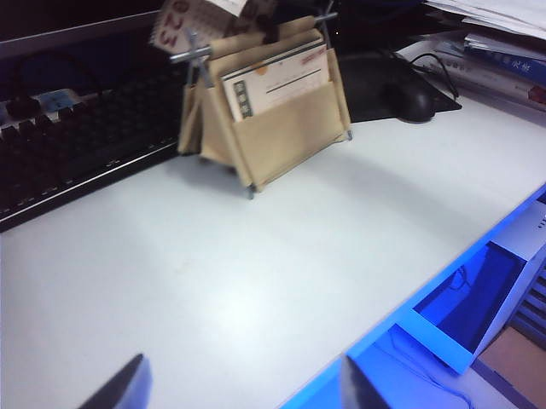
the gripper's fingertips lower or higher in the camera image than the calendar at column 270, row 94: lower
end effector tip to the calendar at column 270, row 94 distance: 348 mm
